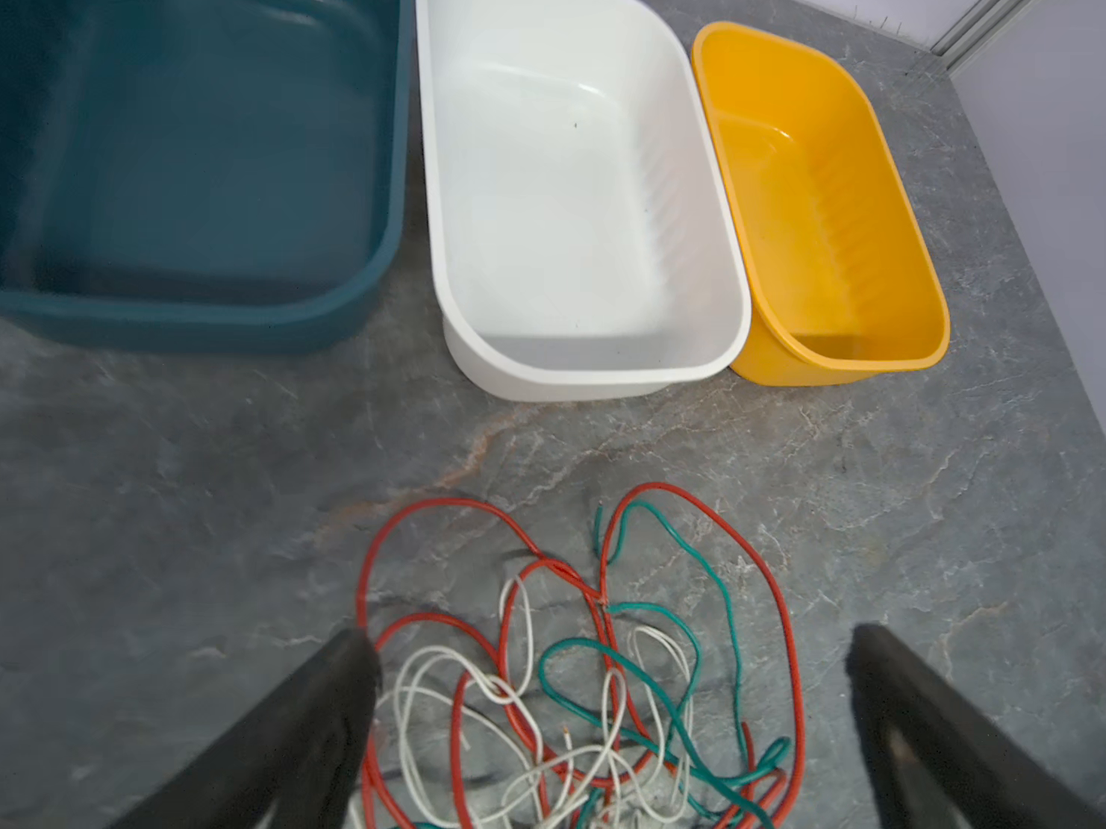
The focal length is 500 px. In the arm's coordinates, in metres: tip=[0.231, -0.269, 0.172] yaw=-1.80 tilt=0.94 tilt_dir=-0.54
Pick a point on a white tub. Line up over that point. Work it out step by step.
White tub: at (589, 274)
Spot straight below the gripper: (459, 634)
Error right in the picture ≈ 0.060 m
Error up in the picture ≈ 0.189 m
Picture right, in the arm's axes = (cos(yaw), sin(yaw)) = (cos(-1.80), sin(-1.80)) = (-0.227, -0.974)
Picture up, in the arm's axes = (-sin(yaw), cos(yaw)) = (0.974, -0.227)
Move = error right × picture right + error up × picture up = 0.060 × (-0.227, -0.974) + 0.189 × (0.974, -0.227) = (0.170, -0.101) m
Goal = tip + move = (0.231, -0.269) + (0.170, -0.101) = (0.401, -0.370) m
Length of the move = √(0.170² + (-0.101)²) = 0.198 m
Lined up before moving (within 0.02 m)? 0.198 ≥ 0.02, so no
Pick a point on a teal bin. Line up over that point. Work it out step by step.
Teal bin: at (141, 103)
Spot straight below the gripper: (459, 634)
Error right in the picture ≈ -0.176 m
Error up in the picture ≈ 0.224 m
Picture right, in the arm's axes = (cos(yaw), sin(yaw)) = (cos(-1.80), sin(-1.80)) = (-0.227, -0.974)
Picture up, in the arm's axes = (-sin(yaw), cos(yaw)) = (0.974, -0.227)
Move = error right × picture right + error up × picture up = -0.176 × (-0.227, -0.974) + 0.224 × (0.974, -0.227) = (0.258, 0.121) m
Goal = tip + move = (0.231, -0.269) + (0.258, 0.121) = (0.489, -0.148) m
Length of the move = √(0.258² + 0.121²) = 0.285 m
Lined up before moving (within 0.02 m)? 0.285 ≥ 0.02, so no
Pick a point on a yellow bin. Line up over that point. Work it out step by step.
Yellow bin: at (853, 317)
Spot straight below the gripper: (459, 634)
Error right in the picture ≈ 0.275 m
Error up in the picture ≈ 0.202 m
Picture right, in the arm's axes = (cos(yaw), sin(yaw)) = (cos(-1.80), sin(-1.80)) = (-0.227, -0.974)
Picture up, in the arm's axes = (-sin(yaw), cos(yaw)) = (0.974, -0.227)
Move = error right × picture right + error up × picture up = 0.275 × (-0.227, -0.974) + 0.202 × (0.974, -0.227) = (0.134, -0.314) m
Goal = tip + move = (0.231, -0.269) + (0.134, -0.314) = (0.365, -0.583) m
Length of the move = √(0.134² + (-0.314)²) = 0.341 m
Lined up before moving (within 0.02 m)? 0.341 ≥ 0.02, so no
